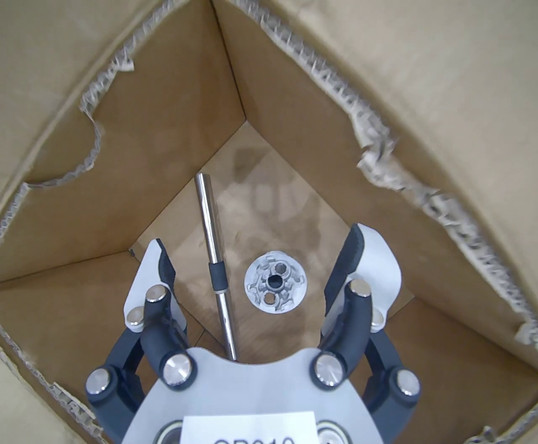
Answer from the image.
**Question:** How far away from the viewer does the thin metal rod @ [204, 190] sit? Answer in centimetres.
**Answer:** The thin metal rod @ [204, 190] is at a depth of 22.9 cm.

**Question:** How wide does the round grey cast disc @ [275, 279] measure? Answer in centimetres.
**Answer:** To fit around the round grey cast disc @ [275, 279], the fingers should spread 6.8 cm.

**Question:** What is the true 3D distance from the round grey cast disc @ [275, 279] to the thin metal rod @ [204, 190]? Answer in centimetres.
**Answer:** Straight-line distance, the round grey cast disc @ [275, 279] to the thin metal rod @ [204, 190]: 12.7 cm.

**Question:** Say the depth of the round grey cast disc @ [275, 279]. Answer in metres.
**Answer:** The range from the camera to the round grey cast disc @ [275, 279] is 0.225 m.

